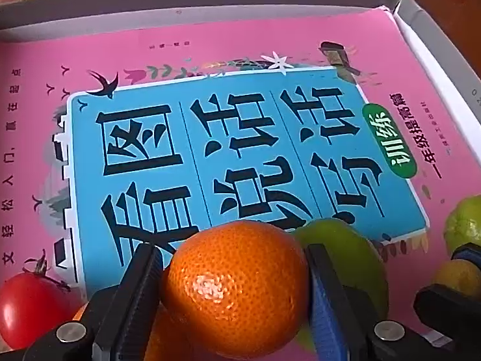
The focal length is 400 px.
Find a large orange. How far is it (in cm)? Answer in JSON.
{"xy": [234, 281], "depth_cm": 9.8}
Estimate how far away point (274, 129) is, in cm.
20.6
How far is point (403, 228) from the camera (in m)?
0.184
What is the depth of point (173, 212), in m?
0.173
